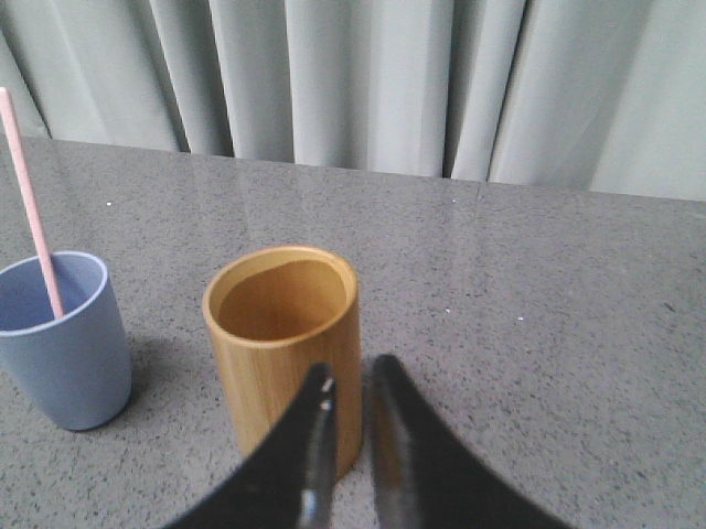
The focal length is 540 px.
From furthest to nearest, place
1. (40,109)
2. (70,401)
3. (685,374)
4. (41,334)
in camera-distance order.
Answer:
(40,109)
(685,374)
(70,401)
(41,334)

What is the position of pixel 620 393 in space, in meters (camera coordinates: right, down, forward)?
(0.188, 0.099, 0.380)

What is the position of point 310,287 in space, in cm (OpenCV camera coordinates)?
(-2.3, 2.1, 31.9)

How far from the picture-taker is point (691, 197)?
594mm

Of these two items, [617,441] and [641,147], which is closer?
[617,441]

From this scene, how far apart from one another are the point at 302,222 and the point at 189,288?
0.466ft

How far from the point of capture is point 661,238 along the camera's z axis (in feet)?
1.74

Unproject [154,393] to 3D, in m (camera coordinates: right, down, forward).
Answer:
(-0.139, 0.102, 0.391)

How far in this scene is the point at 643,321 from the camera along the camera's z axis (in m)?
0.44

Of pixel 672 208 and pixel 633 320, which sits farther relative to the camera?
pixel 672 208

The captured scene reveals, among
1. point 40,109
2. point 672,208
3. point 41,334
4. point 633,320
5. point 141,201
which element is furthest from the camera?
point 40,109

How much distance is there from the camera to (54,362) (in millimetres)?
312

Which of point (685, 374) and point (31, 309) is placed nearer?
point (31, 309)

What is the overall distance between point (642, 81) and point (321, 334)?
490mm

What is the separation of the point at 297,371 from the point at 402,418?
6.93 inches

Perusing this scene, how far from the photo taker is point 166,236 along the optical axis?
56.0cm

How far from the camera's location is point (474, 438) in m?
0.35

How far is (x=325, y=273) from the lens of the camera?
307 mm

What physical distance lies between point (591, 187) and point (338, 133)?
31.1 cm

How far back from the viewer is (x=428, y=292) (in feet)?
1.56

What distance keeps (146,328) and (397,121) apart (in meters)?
0.35

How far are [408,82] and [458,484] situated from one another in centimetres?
56.6

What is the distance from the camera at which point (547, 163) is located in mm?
612
